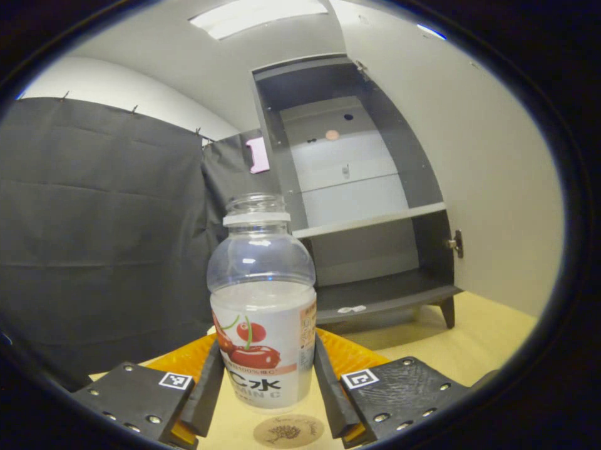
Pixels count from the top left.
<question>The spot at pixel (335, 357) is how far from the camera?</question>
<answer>Close to 9.7 cm.</answer>
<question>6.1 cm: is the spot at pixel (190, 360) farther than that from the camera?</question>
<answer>yep</answer>
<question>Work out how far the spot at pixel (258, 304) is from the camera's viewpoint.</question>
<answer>Approximately 9.4 cm.</answer>
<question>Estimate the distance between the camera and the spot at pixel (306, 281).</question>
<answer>The camera is 10.8 cm from the spot at pixel (306, 281).</answer>
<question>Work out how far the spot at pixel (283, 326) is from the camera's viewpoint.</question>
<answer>Roughly 9.5 cm.</answer>
